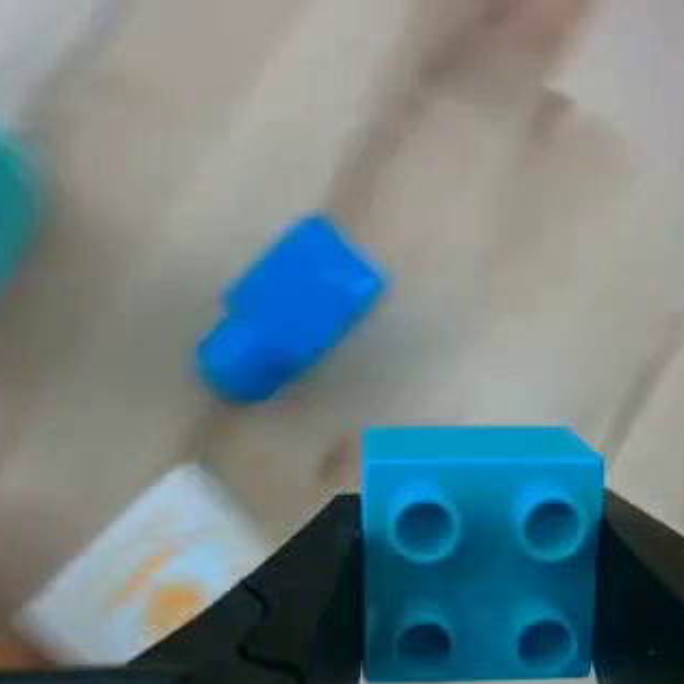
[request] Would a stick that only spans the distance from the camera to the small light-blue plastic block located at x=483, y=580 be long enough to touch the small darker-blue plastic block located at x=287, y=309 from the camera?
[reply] No
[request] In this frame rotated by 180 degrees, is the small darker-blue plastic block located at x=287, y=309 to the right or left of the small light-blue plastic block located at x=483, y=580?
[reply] Right
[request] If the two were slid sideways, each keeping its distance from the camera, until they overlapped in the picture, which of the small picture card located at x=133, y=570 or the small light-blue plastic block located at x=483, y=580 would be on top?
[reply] The small light-blue plastic block
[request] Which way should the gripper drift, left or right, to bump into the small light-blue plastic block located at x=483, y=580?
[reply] Right
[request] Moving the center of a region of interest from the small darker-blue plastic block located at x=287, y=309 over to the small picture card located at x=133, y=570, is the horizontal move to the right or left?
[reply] Left
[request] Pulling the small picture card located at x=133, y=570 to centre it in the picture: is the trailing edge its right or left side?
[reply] Left
